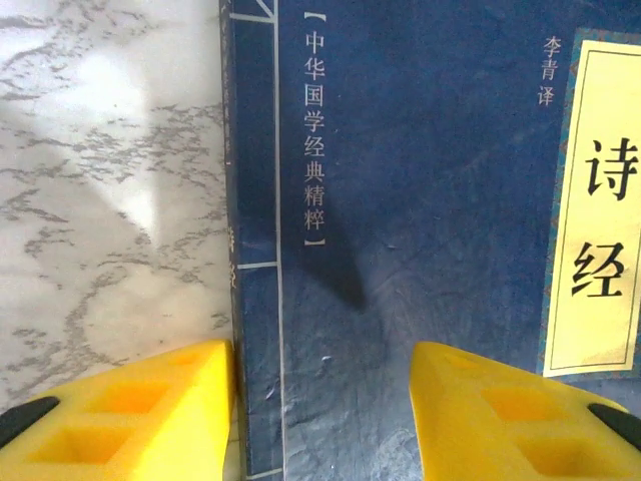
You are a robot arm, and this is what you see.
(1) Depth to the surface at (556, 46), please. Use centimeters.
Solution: 9.9 cm, roughly.
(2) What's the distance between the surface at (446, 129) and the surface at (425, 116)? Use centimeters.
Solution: Around 0.7 cm.
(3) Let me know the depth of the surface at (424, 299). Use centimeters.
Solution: Around 9.9 cm.
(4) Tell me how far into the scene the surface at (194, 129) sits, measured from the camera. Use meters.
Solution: About 0.083 m.
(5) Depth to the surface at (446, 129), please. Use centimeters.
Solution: The depth is 9.4 cm.
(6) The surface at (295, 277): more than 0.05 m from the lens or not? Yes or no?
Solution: Yes.
